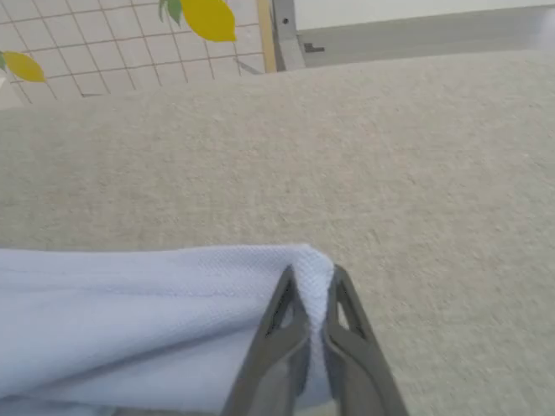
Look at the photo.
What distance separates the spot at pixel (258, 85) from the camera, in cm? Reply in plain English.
From the lens, the spot at pixel (258, 85) is about 26.7 centimetres away.
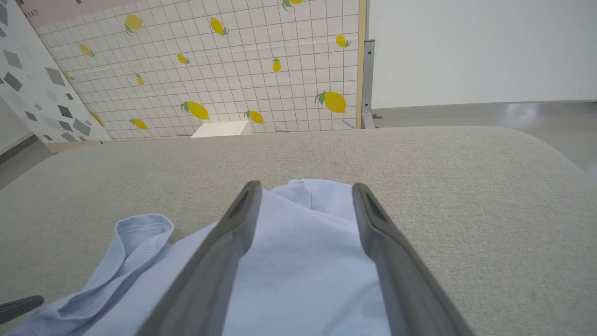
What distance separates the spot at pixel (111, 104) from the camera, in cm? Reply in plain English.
From the lens, the spot at pixel (111, 104) is about 104.3 centimetres away.
